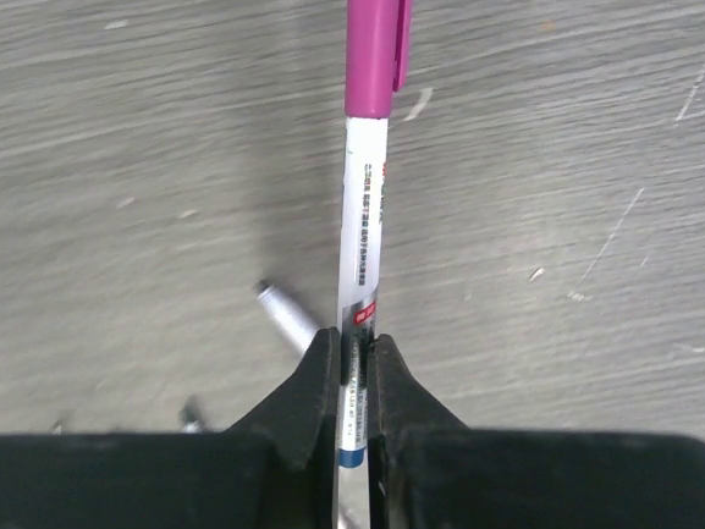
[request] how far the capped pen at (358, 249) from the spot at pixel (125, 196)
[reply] about 0.102m
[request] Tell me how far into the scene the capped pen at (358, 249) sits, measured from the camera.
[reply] about 0.128m
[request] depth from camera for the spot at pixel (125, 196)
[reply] about 0.187m
